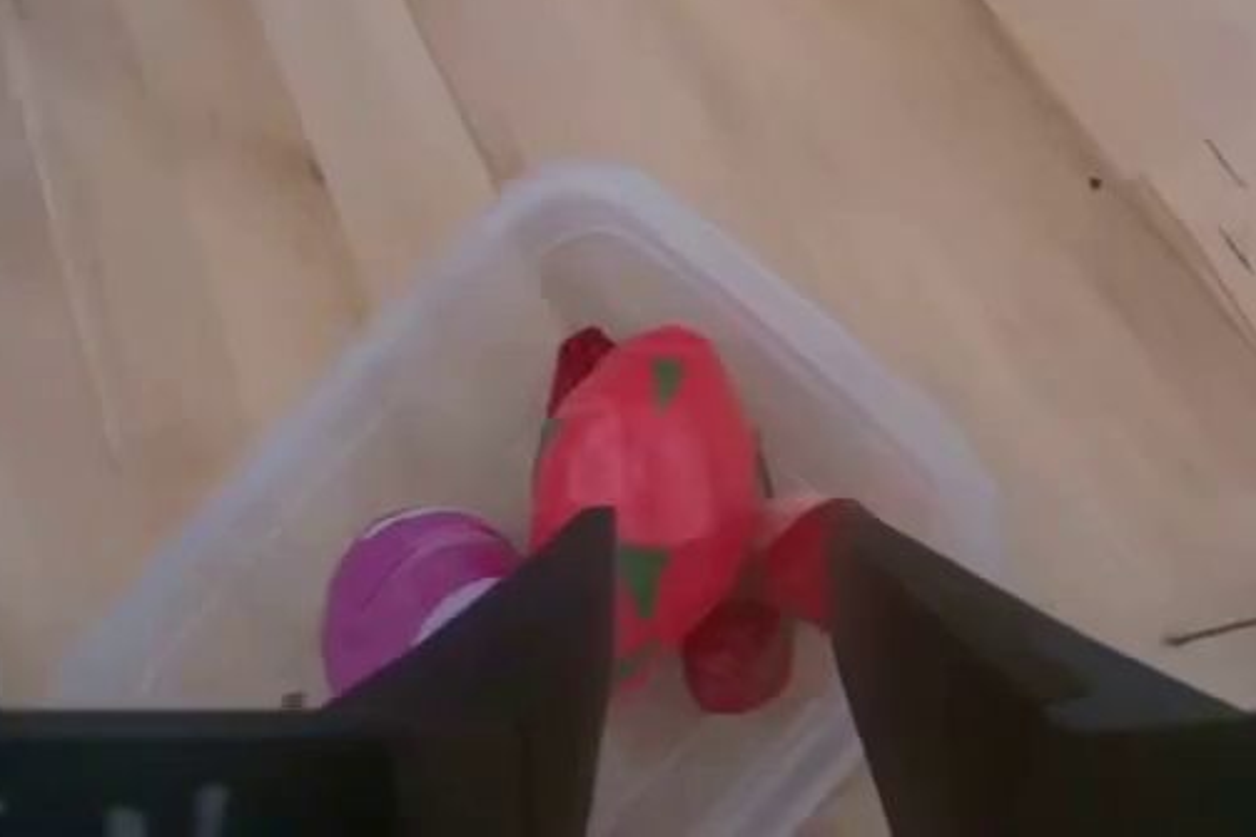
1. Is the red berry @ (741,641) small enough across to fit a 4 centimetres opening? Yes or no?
yes
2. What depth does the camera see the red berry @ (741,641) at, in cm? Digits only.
17
